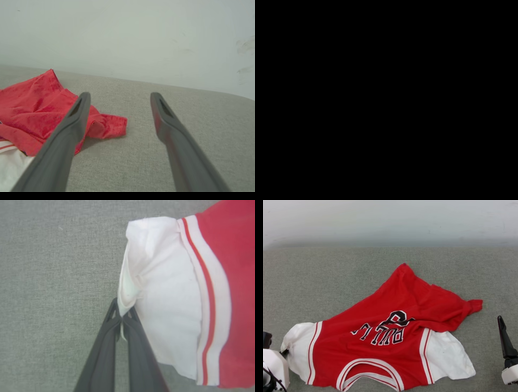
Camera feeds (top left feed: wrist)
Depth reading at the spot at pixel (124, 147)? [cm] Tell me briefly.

Estimated at 23.8 centimetres.

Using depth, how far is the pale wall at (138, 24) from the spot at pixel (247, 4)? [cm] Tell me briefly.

Roughly 33.0 centimetres.

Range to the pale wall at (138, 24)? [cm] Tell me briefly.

The depth is 51.1 centimetres.

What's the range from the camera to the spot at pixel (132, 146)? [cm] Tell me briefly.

Estimated at 24.1 centimetres.

